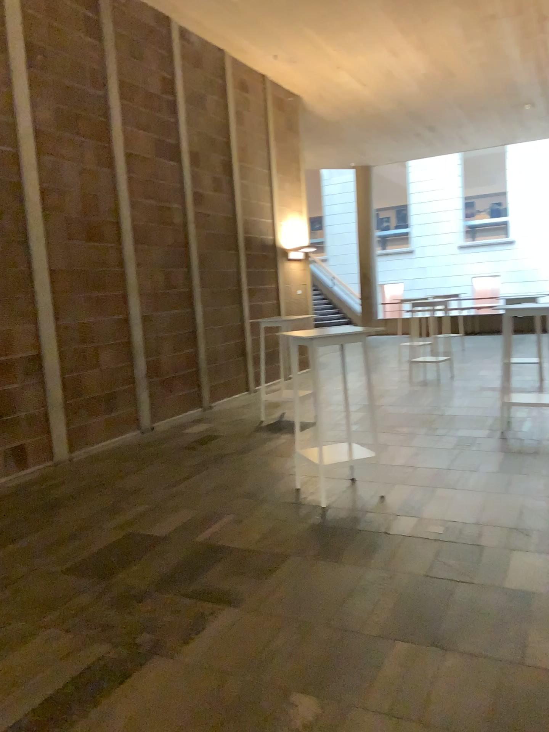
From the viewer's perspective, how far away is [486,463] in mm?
4648

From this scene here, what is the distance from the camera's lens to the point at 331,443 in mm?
4621

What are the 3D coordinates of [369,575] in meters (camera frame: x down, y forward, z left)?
(1.08, 3.11, -0.48)

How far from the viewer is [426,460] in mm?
4789

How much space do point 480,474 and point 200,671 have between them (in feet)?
9.01

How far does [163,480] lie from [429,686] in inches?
120

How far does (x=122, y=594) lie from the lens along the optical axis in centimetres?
306

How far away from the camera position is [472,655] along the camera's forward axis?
239 cm

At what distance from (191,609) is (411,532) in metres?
1.41

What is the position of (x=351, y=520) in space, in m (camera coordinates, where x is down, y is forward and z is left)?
(0.98, 3.82, -0.48)

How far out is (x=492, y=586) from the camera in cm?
291

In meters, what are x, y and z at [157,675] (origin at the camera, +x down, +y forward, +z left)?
(1.23, 2.41, 0.47)

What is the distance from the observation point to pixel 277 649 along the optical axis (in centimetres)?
251

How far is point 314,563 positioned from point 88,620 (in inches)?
46.2

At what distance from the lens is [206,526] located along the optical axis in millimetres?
3902

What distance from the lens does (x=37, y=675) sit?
244 cm
